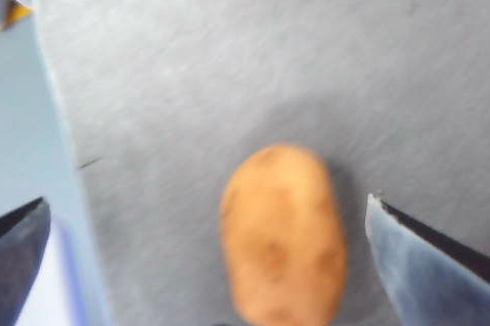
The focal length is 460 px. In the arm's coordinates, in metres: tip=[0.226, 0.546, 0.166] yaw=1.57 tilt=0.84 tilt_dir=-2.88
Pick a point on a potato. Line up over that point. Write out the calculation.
Potato: pixel (280, 221)
Spot straight below the gripper: (269, 256)
Error right in the image ≈ 0.006 m
Error up in the image ≈ 0.016 m
Image right, in the arm's axes = (cos(yaw), sin(yaw)) = (cos(1.57), sin(1.57)) = (0.001, 1.000)
Image up, in the arm's axes = (-sin(yaw), cos(yaw)) = (-1.000, 0.001)
Move = error right × image right + error up × image up = 0.006 × (0.001, 1.000) + 0.016 × (-1.000, 0.001) = (-0.016, 0.006) m
New position = tip + move = (0.226, 0.546) + (-0.016, 0.006) = (0.210, 0.552) m
Length of the move = √((-0.016)² + 0.006²) = 0.017 m
Lined up before moving (within 0.02 m)? 0.017 < 0.02, so yes
